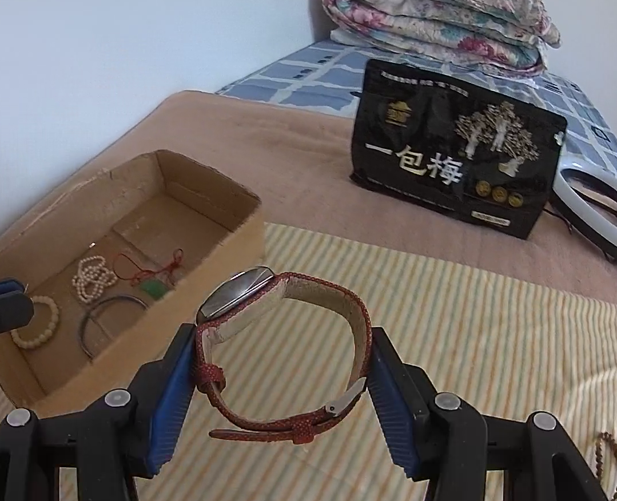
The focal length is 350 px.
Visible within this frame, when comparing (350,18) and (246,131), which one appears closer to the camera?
(246,131)

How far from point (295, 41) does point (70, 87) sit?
75.2 centimetres

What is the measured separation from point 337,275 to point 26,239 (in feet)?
1.007

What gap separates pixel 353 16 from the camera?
905 mm

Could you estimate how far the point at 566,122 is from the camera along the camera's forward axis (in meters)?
0.279

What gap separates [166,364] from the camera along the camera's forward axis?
90 millimetres

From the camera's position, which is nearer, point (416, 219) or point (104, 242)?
point (104, 242)

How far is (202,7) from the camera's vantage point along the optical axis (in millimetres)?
559

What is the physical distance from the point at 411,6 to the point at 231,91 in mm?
641

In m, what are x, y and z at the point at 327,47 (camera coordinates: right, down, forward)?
(0.073, -0.637, 0.979)

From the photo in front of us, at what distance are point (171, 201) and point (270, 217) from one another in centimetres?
11.6

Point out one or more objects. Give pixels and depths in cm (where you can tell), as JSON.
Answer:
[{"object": "striped cloth", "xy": [504, 357], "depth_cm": 25.8}, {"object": "folded quilt", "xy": [441, 14], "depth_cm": 82.0}, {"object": "box", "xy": [241, 237], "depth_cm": 27.6}, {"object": "red-strapped wristwatch", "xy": [275, 357], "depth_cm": 26.2}, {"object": "ring light", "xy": [613, 214]}, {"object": "black snack bag", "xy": [453, 174], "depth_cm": 35.8}]

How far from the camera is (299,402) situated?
237 millimetres

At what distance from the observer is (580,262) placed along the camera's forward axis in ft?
1.105

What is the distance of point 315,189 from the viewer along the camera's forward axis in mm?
415

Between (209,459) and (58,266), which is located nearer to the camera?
(209,459)

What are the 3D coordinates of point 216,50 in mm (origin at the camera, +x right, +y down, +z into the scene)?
(-193, -434, 656)

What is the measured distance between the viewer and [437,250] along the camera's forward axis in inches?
13.68
